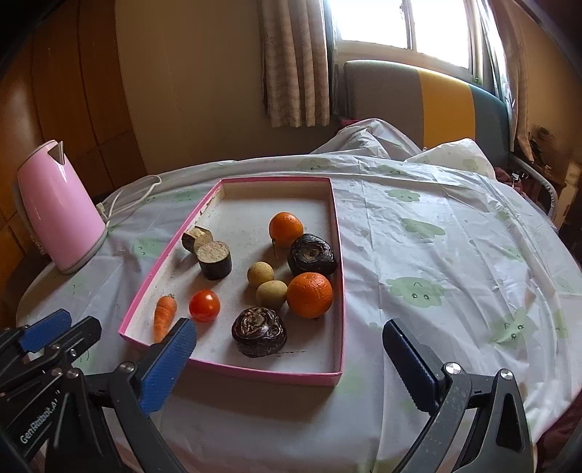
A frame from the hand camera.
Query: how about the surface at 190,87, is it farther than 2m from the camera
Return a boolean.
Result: false
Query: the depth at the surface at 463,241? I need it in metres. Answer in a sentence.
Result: The distance between the lens and the surface at 463,241 is 0.248m.
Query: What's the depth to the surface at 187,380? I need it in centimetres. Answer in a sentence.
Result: Looking through the camera, the surface at 187,380 is about 14.8cm away.
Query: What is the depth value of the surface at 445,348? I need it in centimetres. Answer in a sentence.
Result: The z-distance from the camera to the surface at 445,348 is 14.8cm.
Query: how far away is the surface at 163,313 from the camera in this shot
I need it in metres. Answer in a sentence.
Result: The surface at 163,313 has a depth from the camera of 0.178m.
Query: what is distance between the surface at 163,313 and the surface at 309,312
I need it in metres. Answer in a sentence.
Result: The actual distance between the surface at 163,313 and the surface at 309,312 is close to 0.132m.
